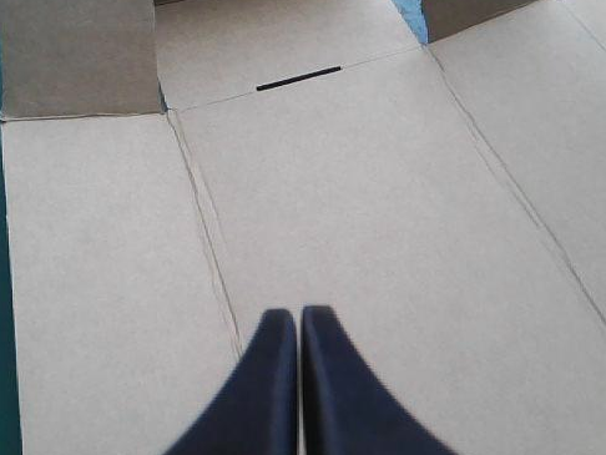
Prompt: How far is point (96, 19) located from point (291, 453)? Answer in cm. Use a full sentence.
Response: The segment joining point (96, 19) and point (291, 453) has a length of 34.6 cm.

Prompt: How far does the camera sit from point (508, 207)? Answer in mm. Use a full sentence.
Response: The range from the camera to point (508, 207) is 357 mm.

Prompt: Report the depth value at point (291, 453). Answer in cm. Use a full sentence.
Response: Seen from the camera, point (291, 453) lies at a depth of 7.7 cm.

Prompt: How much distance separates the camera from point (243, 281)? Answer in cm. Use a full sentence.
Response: Measured from the camera, point (243, 281) is 33.8 cm away.

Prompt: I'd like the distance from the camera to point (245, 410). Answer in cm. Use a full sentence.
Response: Seen from the camera, point (245, 410) lies at a depth of 8.2 cm.

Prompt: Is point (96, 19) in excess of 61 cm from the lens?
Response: no

